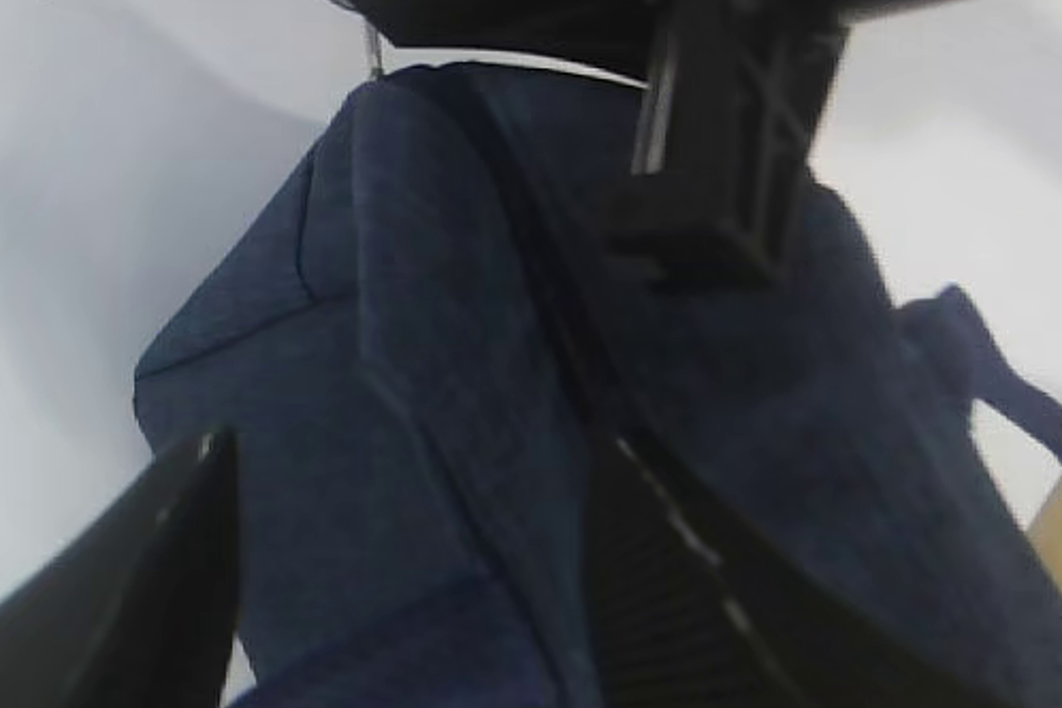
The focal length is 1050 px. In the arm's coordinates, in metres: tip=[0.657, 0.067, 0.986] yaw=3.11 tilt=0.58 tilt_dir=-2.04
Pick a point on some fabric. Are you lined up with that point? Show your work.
Fabric: pixel (875, 512)
Where the gripper would land: (267, 462)
Error right in the picture ≈ 0.070 m
Error up in the picture ≈ 0.000 m
Picture right, in the arm's axes = (cos(yaw), sin(yaw)) = (cos(3.11), sin(3.11)) = (-1.000, 0.032)
Picture up, in the arm's axes = (-sin(yaw), cos(yaw)) = (-0.032, -1.000)
Move = error right · picture right + error up · picture up = 0.070 · (-1.000, 0.032) + 0.000 · (-0.032, -1.000) = (-0.070, 0.002) m
Target = tip + move = (0.657, 0.067) + (-0.070, 0.002) = (0.587, 0.069) m
Distance to move = √((-0.070)² + 0.002²) = 0.070 m
Lined up (within 0.02 m)? 0.070 ≥ 0.02, so no
